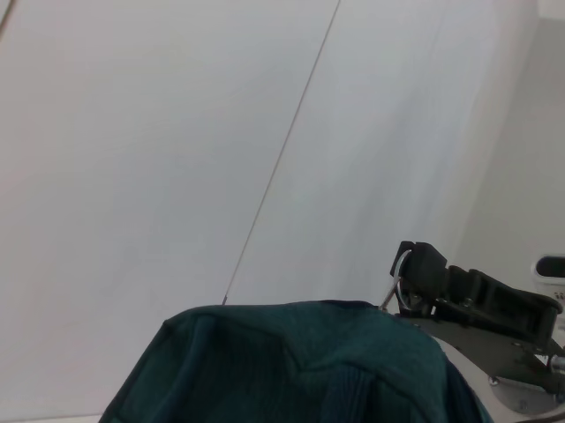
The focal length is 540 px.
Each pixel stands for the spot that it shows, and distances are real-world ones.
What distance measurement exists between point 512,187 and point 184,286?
118.0 centimetres

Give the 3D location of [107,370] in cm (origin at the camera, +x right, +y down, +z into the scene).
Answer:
(-17.1, 15.8, 54.6)

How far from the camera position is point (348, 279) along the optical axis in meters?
0.94

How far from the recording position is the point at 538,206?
4.788ft

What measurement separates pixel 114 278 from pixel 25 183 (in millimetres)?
137

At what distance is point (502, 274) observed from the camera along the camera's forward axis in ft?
4.80

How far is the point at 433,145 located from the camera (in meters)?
1.09

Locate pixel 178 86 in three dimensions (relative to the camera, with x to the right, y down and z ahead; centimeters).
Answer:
(-9.1, -11.8, 49.9)

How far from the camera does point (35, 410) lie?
0.49 meters

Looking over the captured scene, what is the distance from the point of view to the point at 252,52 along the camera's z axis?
56.5cm

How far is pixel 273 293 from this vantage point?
755mm

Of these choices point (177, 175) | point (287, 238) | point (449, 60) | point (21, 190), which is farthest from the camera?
point (449, 60)

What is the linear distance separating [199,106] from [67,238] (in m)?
0.18

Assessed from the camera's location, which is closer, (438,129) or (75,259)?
(75,259)

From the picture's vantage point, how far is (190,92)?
51.2 centimetres

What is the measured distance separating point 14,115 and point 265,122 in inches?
11.42

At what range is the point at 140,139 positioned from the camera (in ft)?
1.58

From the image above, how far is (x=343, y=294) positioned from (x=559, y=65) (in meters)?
1.03

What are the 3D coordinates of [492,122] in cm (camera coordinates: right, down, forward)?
(55.7, -23.7, 140.6)

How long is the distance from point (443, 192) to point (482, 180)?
1.107 ft

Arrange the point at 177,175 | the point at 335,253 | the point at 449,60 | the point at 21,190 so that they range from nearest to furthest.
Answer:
1. the point at 21,190
2. the point at 177,175
3. the point at 335,253
4. the point at 449,60

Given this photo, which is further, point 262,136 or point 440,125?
point 440,125

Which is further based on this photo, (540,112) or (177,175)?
(540,112)
